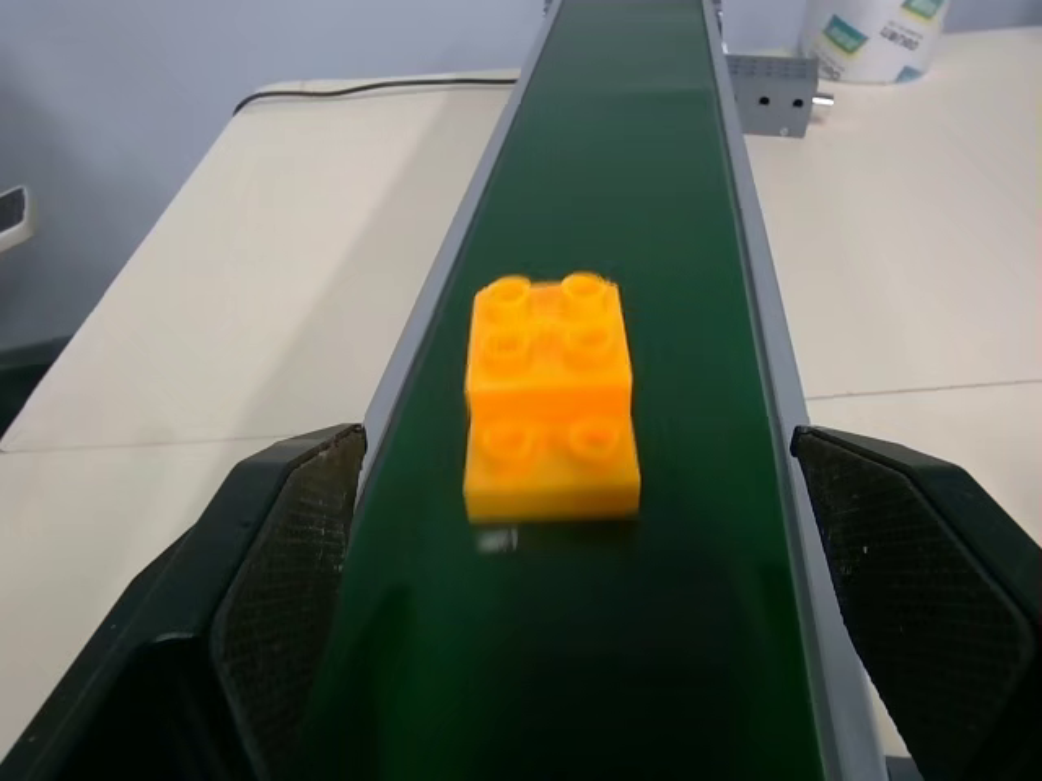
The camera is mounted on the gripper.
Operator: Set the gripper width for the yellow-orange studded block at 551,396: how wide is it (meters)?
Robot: I'd put it at 0.029 meters.
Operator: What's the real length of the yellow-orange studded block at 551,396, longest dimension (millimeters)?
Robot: My estimate is 46 millimeters.
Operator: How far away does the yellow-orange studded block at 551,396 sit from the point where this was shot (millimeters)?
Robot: 113 millimeters.
